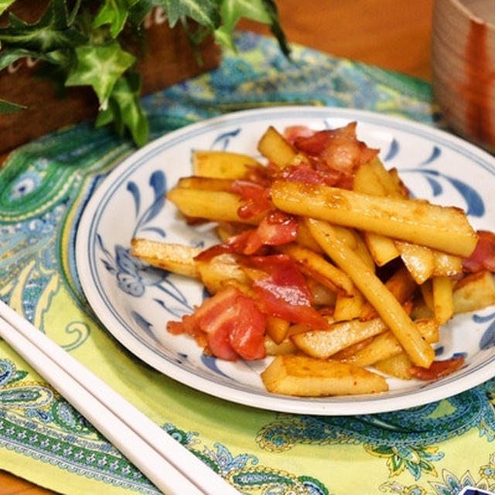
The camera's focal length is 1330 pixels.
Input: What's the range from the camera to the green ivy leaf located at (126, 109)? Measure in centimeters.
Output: 58.9
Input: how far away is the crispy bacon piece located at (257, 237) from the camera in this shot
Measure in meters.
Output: 0.484
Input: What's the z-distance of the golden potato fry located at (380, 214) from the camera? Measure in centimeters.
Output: 47.1
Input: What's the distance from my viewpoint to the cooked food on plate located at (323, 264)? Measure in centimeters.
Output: 47.6
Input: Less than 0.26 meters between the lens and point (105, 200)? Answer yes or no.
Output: no
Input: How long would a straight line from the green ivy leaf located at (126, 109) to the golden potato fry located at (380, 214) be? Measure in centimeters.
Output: 16.3
